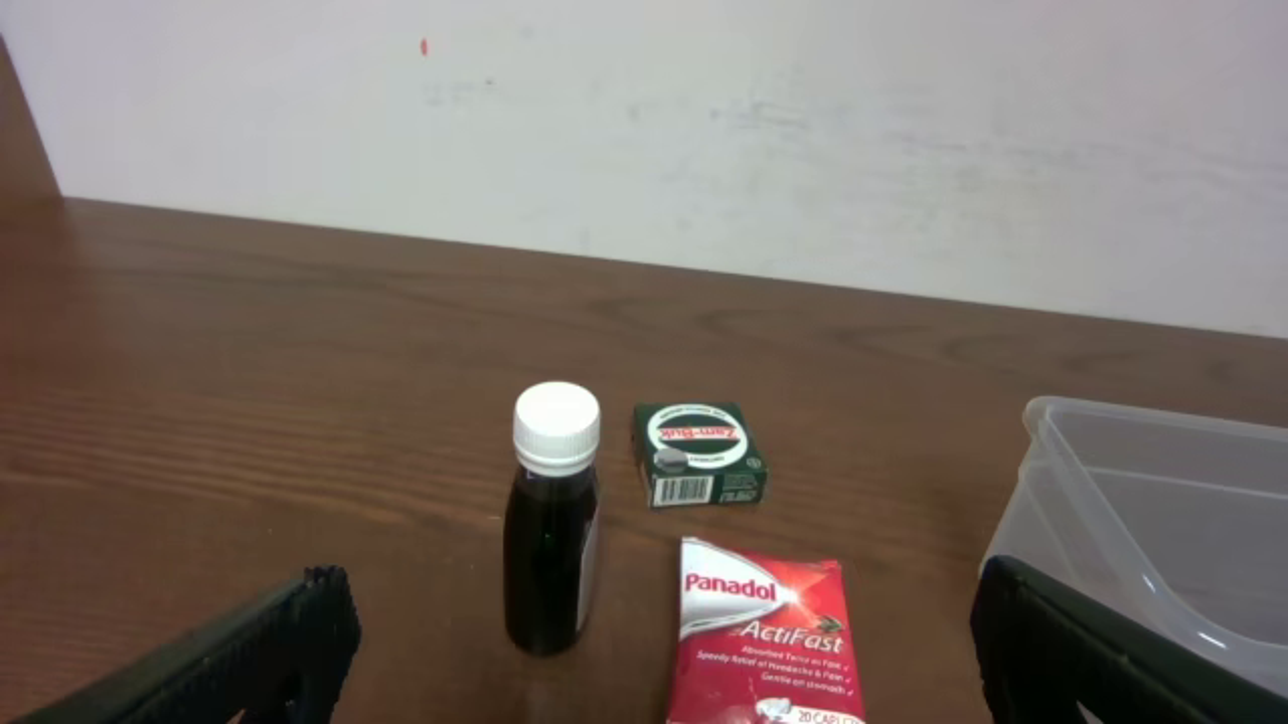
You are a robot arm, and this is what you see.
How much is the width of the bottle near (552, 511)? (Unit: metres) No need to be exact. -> 0.03 metres
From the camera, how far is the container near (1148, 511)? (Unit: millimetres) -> 312 millimetres
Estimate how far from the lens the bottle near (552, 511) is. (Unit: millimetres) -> 229 millimetres
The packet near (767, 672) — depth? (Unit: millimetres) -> 233 millimetres
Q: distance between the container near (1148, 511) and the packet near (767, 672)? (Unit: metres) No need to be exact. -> 0.22 metres
